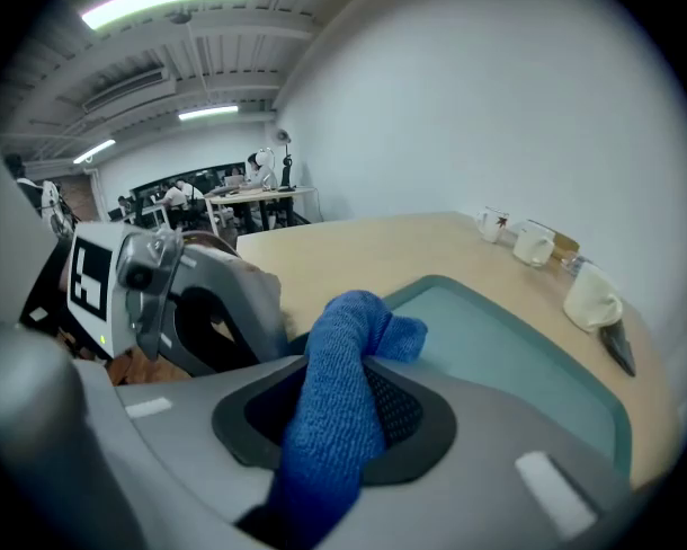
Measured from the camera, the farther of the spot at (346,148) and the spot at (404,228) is the spot at (346,148).
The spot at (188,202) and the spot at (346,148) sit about 3.282 m from each other.
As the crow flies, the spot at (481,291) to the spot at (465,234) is 0.310 m.
